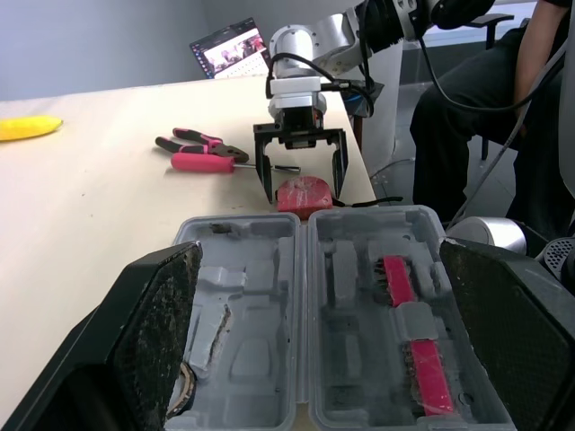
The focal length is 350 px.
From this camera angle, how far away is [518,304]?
0.222ft

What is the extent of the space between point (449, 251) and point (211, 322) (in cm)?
21.3

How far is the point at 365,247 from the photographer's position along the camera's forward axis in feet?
1.030

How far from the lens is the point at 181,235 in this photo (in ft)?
1.132

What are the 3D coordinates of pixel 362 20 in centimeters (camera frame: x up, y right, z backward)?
(20.2, 7.5, -36.3)

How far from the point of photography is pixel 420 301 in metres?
0.259

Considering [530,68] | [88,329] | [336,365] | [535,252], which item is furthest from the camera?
[530,68]

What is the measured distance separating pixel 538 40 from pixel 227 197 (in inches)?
36.39

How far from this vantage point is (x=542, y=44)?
867 millimetres

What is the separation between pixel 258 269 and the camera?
12.18 inches

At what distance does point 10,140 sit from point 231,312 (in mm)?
587

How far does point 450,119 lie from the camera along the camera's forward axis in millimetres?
893

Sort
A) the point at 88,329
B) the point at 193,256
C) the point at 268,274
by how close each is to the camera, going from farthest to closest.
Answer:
the point at 268,274 > the point at 193,256 > the point at 88,329

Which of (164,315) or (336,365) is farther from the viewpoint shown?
(336,365)

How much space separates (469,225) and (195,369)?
32.6 centimetres

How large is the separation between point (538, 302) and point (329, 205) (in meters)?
0.284

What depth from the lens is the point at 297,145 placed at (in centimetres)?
38.2

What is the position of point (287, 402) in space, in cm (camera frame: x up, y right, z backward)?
(-11.4, -0.2, -21.4)

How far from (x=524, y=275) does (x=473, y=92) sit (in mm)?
1000

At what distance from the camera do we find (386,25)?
1.182 feet

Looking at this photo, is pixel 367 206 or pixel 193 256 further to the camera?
pixel 367 206

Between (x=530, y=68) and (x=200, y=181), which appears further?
(x=530, y=68)

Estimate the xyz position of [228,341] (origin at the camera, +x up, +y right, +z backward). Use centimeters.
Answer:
(-9.4, -4.5, -26.3)
